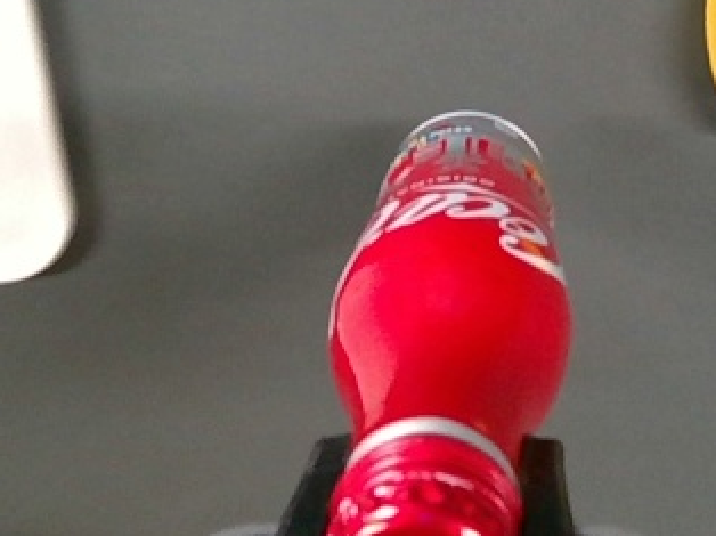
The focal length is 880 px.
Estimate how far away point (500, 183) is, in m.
0.211
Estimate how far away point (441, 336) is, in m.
0.158
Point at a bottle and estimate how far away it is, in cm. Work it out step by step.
Position in the image: (445, 322)
Opposite edges: (338, 388), (555, 394)
Size in pixels = √((555 - 338)² + (394 - 388)²) = 217 px
True size ≈ 4.1 cm
Distance from the camera = focal length × true size / size in pixels = 880 × 4.1 / 217 = 16.6 cm
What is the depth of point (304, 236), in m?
0.393
